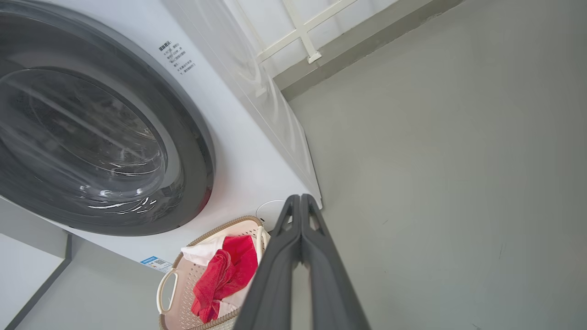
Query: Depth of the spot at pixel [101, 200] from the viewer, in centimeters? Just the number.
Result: 52.0
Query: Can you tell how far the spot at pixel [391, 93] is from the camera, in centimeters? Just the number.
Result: 81.7
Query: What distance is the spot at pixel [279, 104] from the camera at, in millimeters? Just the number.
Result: 695
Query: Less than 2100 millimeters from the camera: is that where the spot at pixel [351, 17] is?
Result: yes
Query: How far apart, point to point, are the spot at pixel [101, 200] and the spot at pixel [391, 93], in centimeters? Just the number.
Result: 94.3
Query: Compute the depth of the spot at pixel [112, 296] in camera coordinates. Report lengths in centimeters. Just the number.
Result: 94.9
